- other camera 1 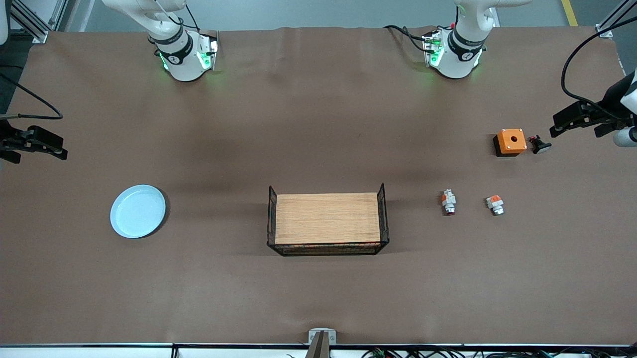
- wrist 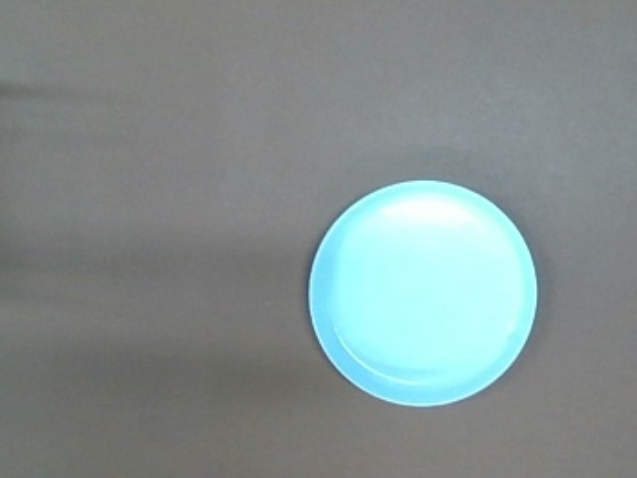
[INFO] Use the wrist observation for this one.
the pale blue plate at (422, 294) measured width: 0.188 meters.
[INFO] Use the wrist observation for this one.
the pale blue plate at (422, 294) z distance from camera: 0.591 meters.
